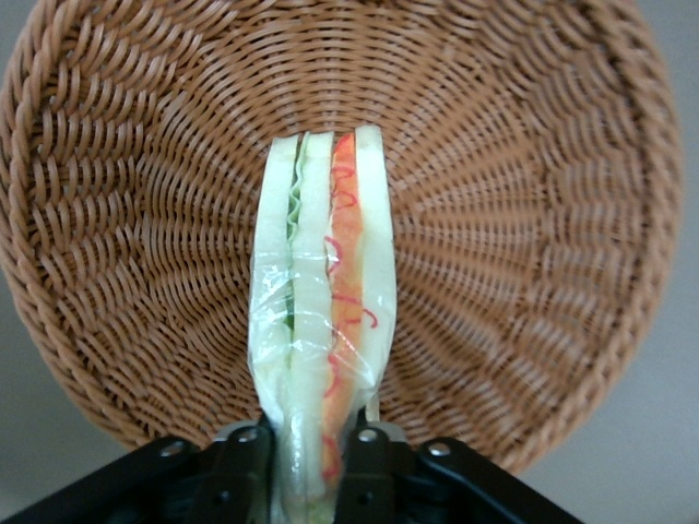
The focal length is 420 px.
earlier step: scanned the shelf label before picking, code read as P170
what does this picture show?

a black gripper with a sandwich in clear plastic wrap, seen from above over a round brown woven basket.

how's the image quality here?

it's a bit soft and grainy, but the main things are still easy to make out.

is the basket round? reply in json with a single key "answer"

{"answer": "yes"}

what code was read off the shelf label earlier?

P170

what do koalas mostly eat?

eucalyptus leaves

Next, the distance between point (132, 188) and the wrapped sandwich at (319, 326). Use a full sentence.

A string stretched from point (132, 188) to the wrapped sandwich at (319, 326) would measure 141 mm.

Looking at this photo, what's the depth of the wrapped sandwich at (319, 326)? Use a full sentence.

The distance from the camera to the wrapped sandwich at (319, 326) comes out to 142 mm.

